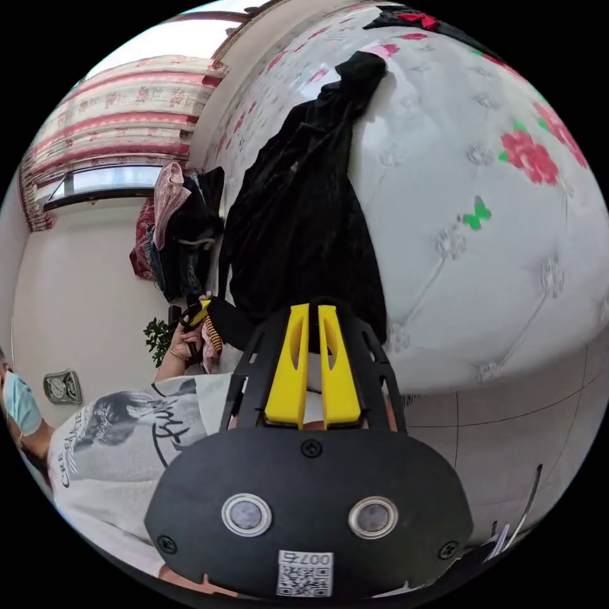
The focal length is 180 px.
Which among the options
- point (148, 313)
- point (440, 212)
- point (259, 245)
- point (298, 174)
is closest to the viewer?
point (440, 212)

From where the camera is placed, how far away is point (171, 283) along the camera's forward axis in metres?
1.18

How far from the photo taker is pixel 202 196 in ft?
2.81

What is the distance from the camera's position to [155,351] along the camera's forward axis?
1.51 m

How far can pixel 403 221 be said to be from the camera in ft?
0.79

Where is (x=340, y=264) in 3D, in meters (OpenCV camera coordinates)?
(0.078, -0.091, 0.346)

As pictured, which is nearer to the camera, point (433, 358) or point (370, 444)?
point (370, 444)

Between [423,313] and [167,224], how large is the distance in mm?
1226

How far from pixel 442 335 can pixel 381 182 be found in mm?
278

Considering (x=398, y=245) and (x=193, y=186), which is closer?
(x=398, y=245)

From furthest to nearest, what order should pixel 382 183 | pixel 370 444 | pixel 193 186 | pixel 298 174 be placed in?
pixel 193 186
pixel 298 174
pixel 382 183
pixel 370 444

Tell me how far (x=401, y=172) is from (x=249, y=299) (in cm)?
60.5

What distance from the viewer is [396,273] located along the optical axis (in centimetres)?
26.2

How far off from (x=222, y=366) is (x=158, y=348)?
88.8cm

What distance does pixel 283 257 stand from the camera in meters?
0.48

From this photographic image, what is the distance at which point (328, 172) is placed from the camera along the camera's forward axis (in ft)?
1.10

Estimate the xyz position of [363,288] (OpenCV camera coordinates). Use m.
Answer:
(0.112, -0.038, 0.308)

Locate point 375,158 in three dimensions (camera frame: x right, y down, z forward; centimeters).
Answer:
(14.2, -29.1, 25.2)

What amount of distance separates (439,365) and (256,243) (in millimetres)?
620

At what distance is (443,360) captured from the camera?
0.671 feet

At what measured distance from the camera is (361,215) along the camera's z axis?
11.55 inches

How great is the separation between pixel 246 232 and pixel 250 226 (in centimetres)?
4.6

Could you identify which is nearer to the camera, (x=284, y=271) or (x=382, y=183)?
(x=382, y=183)
